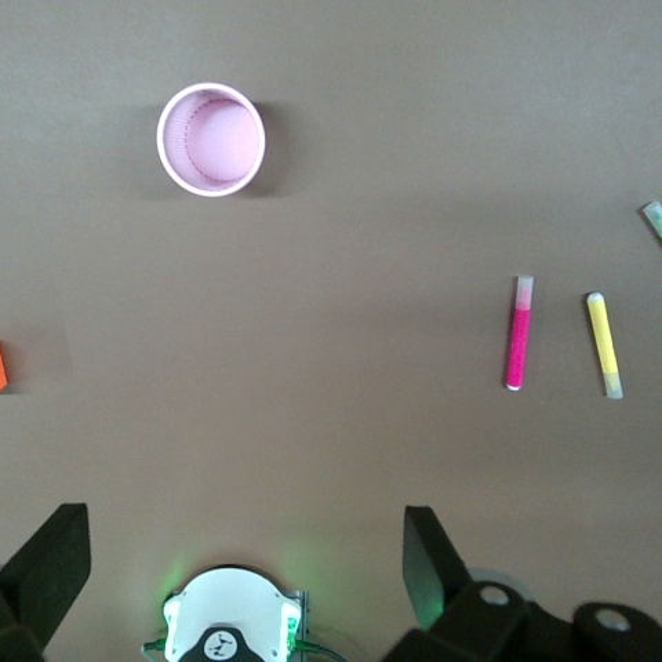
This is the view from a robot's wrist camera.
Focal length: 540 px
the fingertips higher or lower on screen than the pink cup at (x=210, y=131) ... lower
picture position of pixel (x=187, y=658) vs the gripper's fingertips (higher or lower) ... lower
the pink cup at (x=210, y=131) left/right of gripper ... left
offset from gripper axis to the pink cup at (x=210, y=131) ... 5.8 cm to the left, 23.0 cm up
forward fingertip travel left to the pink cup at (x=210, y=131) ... 37.6 cm
